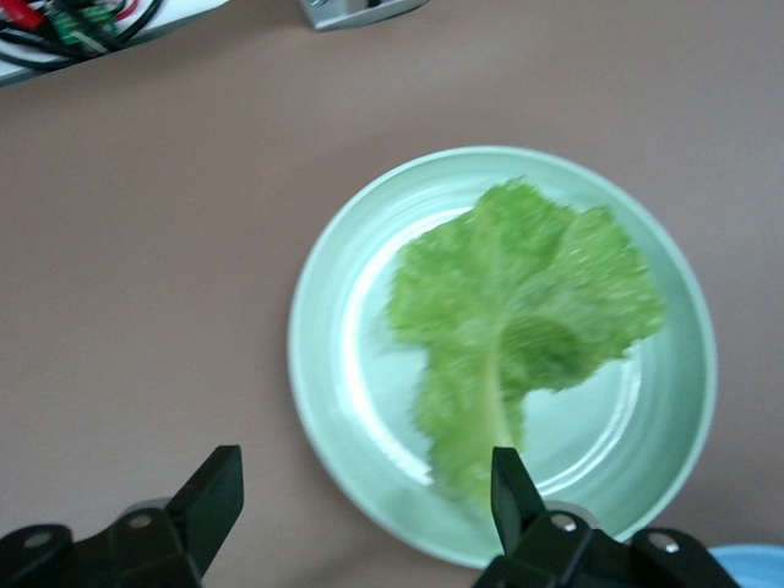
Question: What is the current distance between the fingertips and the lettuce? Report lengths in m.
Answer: 0.109

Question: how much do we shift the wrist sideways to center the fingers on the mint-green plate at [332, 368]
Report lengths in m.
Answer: 0.020 to the left

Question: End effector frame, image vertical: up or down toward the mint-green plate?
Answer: up

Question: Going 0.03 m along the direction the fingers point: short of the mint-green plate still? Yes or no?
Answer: yes

